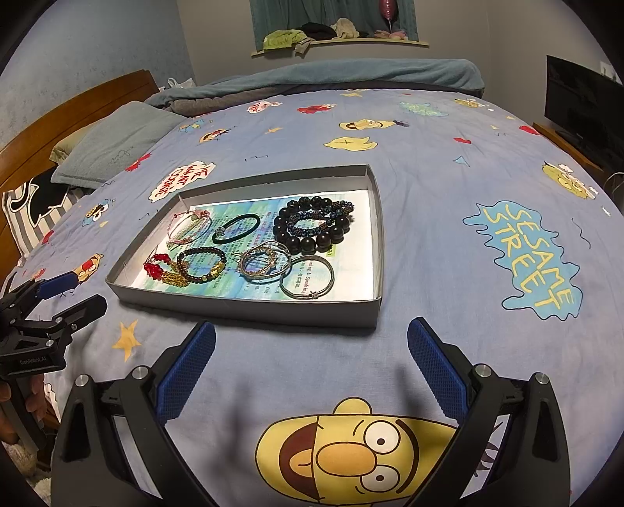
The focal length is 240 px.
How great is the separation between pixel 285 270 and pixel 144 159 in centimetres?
80.9

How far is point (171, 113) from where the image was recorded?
3.263 feet

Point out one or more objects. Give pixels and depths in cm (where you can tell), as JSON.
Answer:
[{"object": "black hair tie", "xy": [236, 228]}, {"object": "shallow grey box tray", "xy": [250, 312], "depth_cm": 16.5}]

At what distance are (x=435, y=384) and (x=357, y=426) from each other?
7.6 centimetres

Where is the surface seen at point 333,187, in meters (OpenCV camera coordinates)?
(0.032, -0.086, 0.290)

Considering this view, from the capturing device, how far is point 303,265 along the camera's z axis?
21.7cm

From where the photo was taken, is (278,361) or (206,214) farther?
(206,214)

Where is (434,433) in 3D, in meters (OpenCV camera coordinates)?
(0.078, 0.111, 0.103)

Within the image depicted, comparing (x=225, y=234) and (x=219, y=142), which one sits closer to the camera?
(x=225, y=234)

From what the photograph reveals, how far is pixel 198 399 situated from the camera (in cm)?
14.5

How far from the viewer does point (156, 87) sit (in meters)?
1.234

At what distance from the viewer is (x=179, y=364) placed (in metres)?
0.073

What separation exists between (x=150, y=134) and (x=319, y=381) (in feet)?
3.898

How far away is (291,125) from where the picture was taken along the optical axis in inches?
22.44

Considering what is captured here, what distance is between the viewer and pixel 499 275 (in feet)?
0.541

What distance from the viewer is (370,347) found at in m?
0.151

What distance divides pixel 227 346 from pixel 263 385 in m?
0.042

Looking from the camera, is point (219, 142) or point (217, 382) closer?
point (217, 382)
